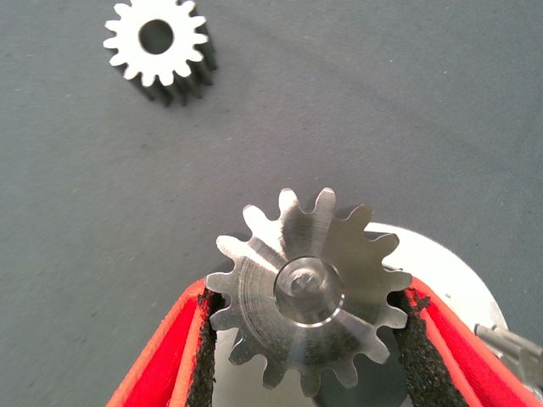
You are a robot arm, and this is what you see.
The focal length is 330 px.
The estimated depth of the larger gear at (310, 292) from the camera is 3.1 inches.
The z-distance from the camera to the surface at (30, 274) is 6.0 inches.
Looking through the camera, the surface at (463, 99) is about 6.1 inches away.
